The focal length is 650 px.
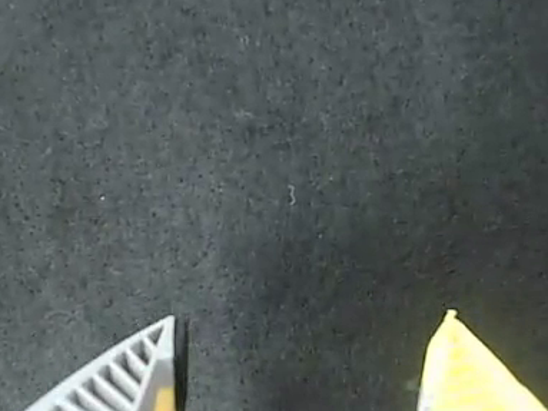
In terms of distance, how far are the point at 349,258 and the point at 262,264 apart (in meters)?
0.020

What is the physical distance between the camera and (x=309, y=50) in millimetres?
160

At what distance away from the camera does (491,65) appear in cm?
15.8

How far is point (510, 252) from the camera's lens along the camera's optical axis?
0.153m

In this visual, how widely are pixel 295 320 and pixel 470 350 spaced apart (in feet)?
0.162

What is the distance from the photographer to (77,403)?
0.098m

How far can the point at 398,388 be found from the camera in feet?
0.492

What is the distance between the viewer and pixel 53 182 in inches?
6.28

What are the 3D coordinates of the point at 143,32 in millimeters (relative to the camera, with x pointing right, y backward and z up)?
(-33, -163, 43)

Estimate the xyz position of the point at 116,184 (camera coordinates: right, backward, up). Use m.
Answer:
(-0.039, -0.159, 0.005)

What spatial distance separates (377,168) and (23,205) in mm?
87

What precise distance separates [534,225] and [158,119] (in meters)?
0.091

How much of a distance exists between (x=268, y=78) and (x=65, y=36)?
53mm

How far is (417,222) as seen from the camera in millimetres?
154

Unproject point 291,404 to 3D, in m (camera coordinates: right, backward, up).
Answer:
(0.004, -0.151, -0.046)

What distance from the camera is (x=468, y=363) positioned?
4.34 inches

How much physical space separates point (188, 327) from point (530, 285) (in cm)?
7.8

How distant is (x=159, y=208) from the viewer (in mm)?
158
